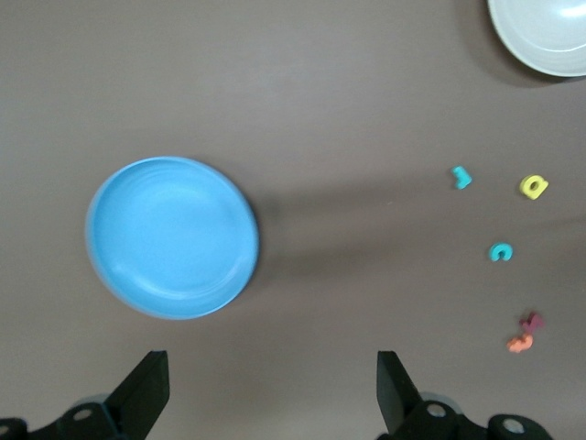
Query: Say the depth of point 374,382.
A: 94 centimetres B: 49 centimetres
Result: B
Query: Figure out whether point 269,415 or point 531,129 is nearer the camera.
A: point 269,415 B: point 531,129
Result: B
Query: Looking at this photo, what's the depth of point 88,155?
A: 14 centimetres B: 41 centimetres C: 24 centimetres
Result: B
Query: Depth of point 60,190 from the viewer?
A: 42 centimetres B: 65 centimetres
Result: A
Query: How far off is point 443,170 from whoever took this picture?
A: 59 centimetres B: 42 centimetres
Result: B
